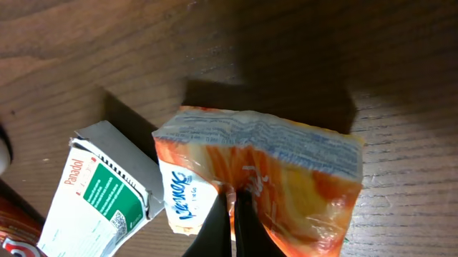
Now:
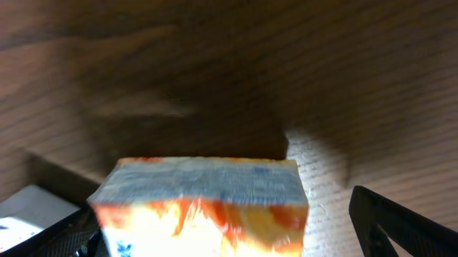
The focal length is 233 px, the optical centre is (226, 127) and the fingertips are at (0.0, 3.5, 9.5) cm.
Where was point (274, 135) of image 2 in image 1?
[342, 104]
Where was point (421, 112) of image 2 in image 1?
out of view
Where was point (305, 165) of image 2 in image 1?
[374, 145]
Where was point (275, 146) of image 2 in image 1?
[340, 118]
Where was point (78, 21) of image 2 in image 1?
out of view
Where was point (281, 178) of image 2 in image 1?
[337, 149]
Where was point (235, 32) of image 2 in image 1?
out of view
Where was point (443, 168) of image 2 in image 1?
out of view
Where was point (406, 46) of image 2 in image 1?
out of view
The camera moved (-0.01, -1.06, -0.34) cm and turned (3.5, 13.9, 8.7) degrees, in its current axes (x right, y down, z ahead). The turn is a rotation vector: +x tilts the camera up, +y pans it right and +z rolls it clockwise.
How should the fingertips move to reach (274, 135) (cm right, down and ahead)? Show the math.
Match in image 1: (342, 104)
Lens distortion: small
Corrected for the turn = (342, 104) rotated by (-3.5, -13.9, -8.7) degrees = (274, 108)
Disparity in y = 108 - 135 = -27 px
Pixels from centre = 108 - 127 = -19 px
Depth = (focal length * move down - pixels from centre * move ahead) / disparity = (233 * (-1.06) - (-19) * (-0.34)) / (-27) = (-246.98 - 6.46) / (-27) = -253.44 / (-27) = 9.4 cm
Right of the camera = (x - centre x) * depth / focal length = (274 - 226) * 9.4 / 233 = 1.9 cm
Down from the camera = (y - centre y) * depth / focal length = (135 - 127) * 9.4 / 233 = 0.3 cm
From the fingertips = (right, down, depth) - fingertips = (1.9, 0.3, 9.4) - (0.0, 3.5, 9.5) = (1.9, -3.2, -0.1) cm
If I closed now, would that point be between the fingertips? no
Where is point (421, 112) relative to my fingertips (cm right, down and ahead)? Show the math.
Match in image 1: out of view, so can't triangulate
Depth ~ 8.7 cm
Right of the camera = (x - centre x) * depth / focal length = (421 - 226) * 8.7 / 233 = 7.3 cm
Down from the camera = (y - centre y) * depth / focal length = (112 - 127) * 8.7 / 233 = -0.6 cm
From the fingertips = (right, down, depth) - fingertips = (7.3, -0.6, 8.7) - (0.0, 3.5, 9.5) = (7.3, -4.1, -0.8) cm
If I closed now, would that point be between the fingertips? no
